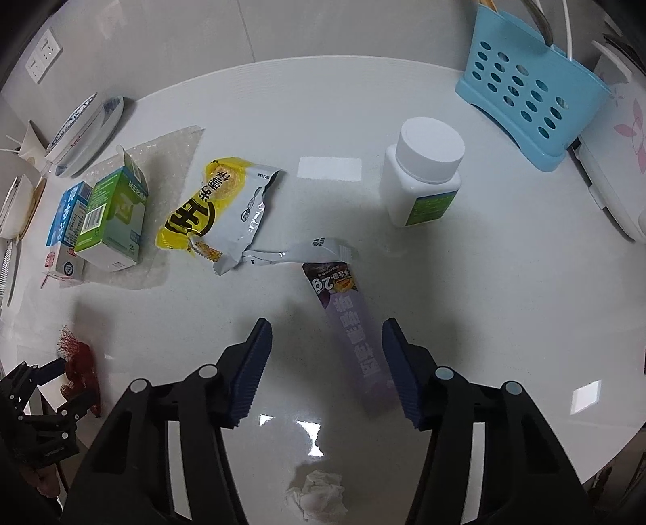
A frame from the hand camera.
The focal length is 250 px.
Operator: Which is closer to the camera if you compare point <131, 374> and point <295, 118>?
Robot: point <131, 374>
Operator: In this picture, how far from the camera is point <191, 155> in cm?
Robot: 21.0
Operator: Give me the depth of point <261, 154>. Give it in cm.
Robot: 20.1
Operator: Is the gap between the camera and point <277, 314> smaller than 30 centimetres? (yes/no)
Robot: yes
